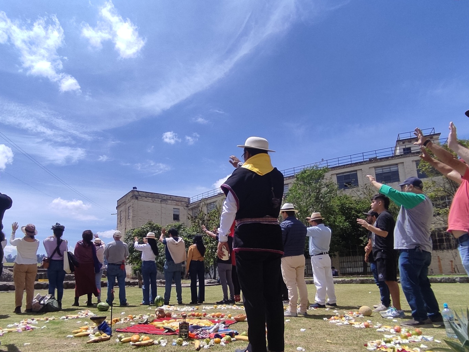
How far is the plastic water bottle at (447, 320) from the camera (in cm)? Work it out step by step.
Endpoints: (446, 302), (452, 338)
Physical size ≈ 22.0 cm
Size in pixels = √((452 - 446)² + (338 - 302)²) = 36 px
Focal length ≈ 330 px
Distance = focal length × physical size / size in pixels = 330 × 22.0 / 36 = 201.7 cm
